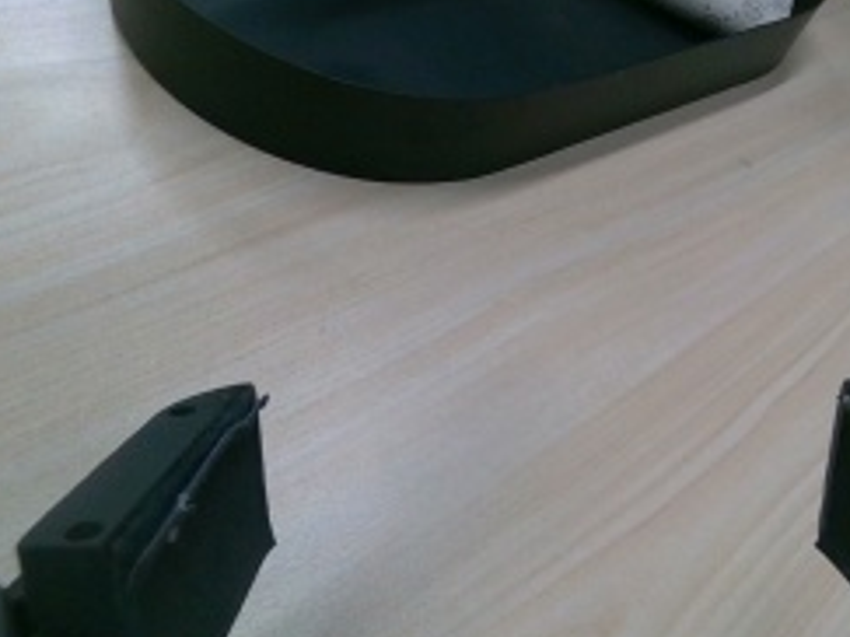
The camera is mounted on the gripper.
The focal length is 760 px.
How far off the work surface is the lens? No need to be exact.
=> About 6 inches.
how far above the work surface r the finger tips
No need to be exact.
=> About 2 inches.
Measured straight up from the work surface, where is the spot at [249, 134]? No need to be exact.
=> About 0 inches.
